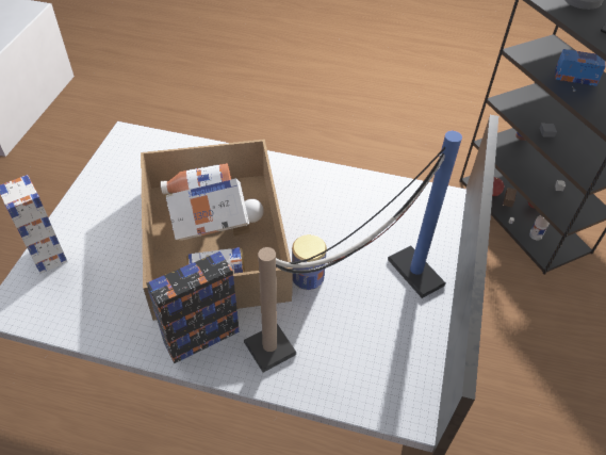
the can at (306, 250) observed depth - 1.28 meters
the box at (32, 223) depth - 1.25 meters
proximity winner pixel (225, 269) vs pixel (176, 257) - Pixel (225, 269)
